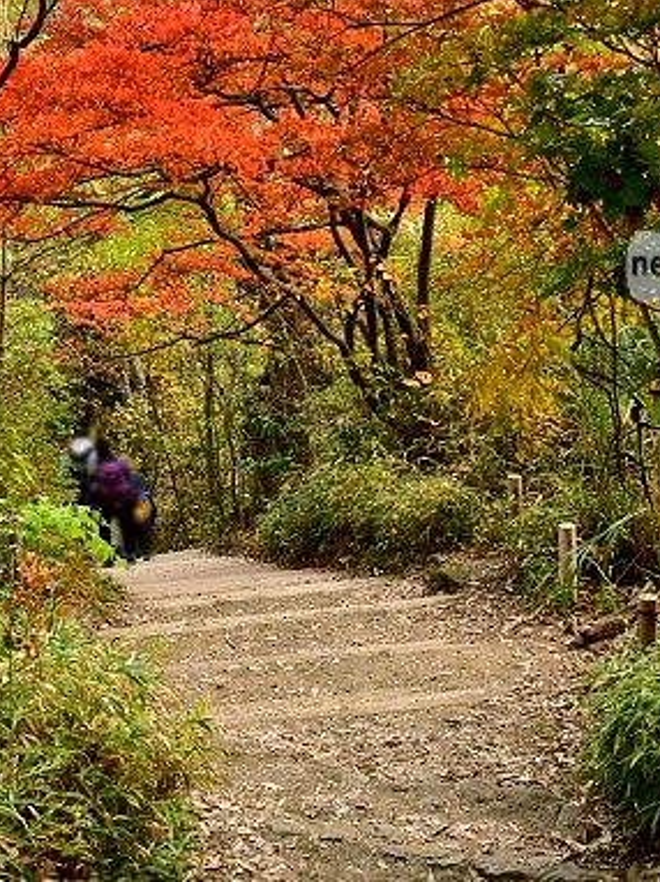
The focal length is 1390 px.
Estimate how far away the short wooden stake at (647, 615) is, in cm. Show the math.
Edges: (648, 590), (645, 646)
Actual size ≈ 24.8 cm
Apparent size = √((648 − 645)² + (646 − 590)²) = 56 px
Distance = focal length × actual size / apparent size = 1390 × 24.8 / 56 = 615.6 cm
